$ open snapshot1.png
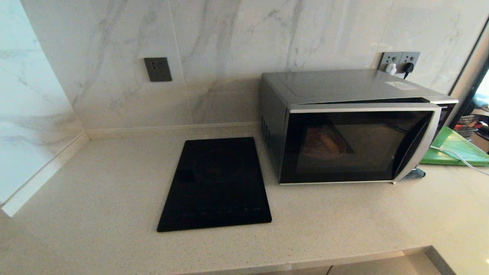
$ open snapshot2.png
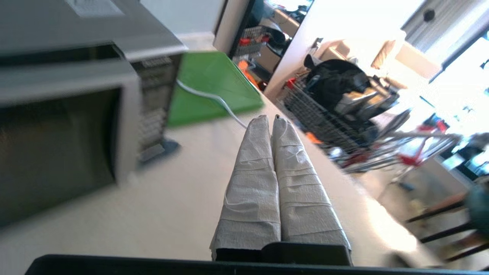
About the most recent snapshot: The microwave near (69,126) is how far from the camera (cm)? 30.4
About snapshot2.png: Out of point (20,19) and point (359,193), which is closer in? point (20,19)
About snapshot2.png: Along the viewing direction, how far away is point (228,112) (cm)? 74.1
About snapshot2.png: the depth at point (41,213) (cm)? 38.9
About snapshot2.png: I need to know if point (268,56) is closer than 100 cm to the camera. No
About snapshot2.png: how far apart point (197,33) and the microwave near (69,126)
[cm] 71.0
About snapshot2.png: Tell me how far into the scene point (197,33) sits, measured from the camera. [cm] 90.6
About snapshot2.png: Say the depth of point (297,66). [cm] 175.7
